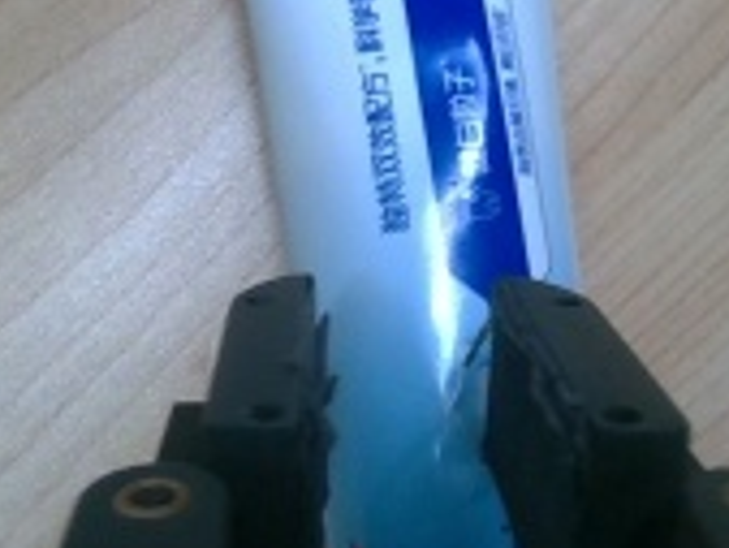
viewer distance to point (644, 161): 0.158 meters
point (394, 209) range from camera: 0.125 meters
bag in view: no
